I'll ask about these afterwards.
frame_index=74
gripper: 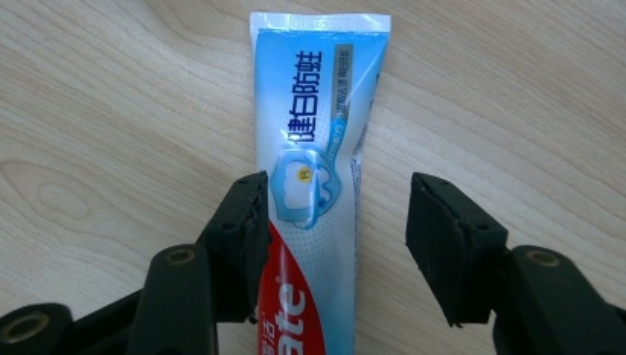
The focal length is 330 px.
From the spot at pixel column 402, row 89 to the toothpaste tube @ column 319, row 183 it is 6 cm.
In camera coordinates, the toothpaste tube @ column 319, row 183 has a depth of 12 cm.
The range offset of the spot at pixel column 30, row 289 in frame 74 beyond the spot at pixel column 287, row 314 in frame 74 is 2 cm.
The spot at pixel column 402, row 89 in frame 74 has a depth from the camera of 15 cm.
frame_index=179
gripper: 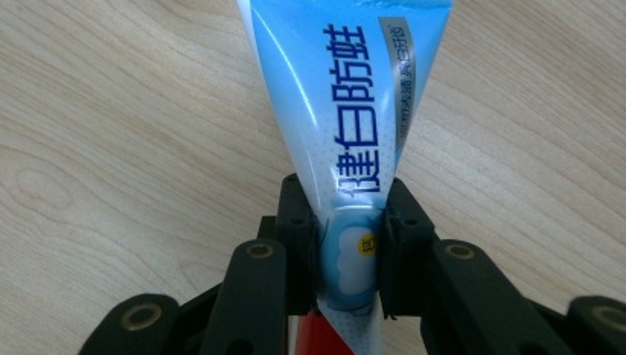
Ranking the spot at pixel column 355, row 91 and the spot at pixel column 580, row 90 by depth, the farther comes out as the spot at pixel column 580, row 90.
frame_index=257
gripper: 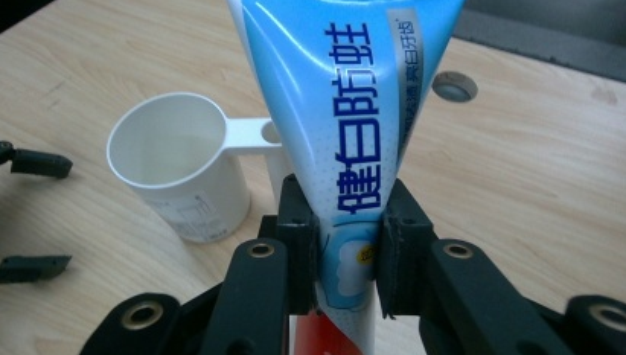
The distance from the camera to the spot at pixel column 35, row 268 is 23 cm.
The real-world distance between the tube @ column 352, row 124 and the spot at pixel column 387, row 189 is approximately 2 cm.
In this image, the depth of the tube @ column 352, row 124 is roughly 7 cm.
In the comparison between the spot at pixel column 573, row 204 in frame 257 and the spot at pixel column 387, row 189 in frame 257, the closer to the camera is the spot at pixel column 387, row 189 in frame 257.
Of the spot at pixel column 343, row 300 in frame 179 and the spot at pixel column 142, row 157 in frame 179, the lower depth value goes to the spot at pixel column 343, row 300 in frame 179.
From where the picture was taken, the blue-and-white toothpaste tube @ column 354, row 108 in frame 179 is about 8 cm away.
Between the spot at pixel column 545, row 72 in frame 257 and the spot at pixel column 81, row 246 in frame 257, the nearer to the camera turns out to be the spot at pixel column 81, row 246 in frame 257.
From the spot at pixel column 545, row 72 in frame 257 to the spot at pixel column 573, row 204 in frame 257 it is 17 cm.
